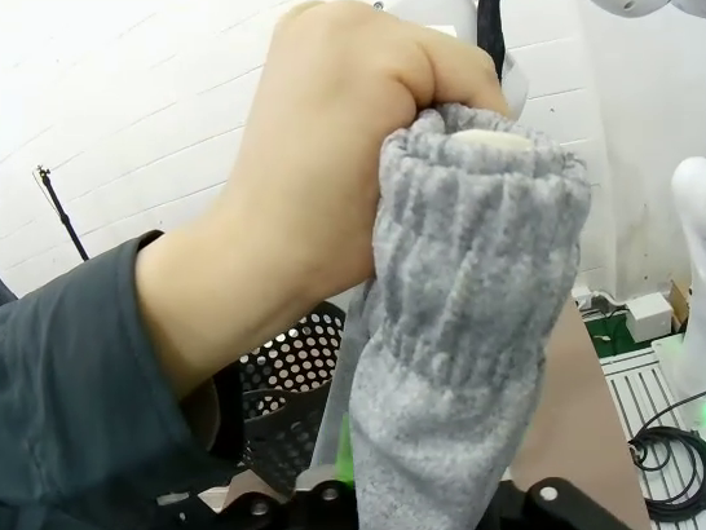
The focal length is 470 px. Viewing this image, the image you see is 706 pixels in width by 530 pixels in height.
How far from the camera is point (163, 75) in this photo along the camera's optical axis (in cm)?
164.1

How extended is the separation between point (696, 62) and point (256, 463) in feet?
6.131

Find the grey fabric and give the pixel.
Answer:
(470, 360)

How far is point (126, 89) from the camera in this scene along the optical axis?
1.673 meters

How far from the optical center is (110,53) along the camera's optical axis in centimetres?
160.2

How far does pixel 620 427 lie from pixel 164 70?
1.840 m

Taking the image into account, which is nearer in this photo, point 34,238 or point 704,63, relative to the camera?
point 704,63

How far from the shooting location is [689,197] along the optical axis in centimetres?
54.8

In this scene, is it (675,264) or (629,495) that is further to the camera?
(675,264)

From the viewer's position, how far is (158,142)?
1.773 m

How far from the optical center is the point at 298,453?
525 millimetres

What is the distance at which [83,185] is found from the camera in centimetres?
189.5

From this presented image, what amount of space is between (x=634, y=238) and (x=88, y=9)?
2.409m

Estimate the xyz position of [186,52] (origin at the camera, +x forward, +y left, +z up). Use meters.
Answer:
(1.593, 0.633, 0.822)

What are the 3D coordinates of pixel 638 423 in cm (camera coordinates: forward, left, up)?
(64.3, -47.4, -25.7)

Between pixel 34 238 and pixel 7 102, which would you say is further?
pixel 34 238

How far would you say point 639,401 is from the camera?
0.678 m

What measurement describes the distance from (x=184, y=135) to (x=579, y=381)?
1.667 metres
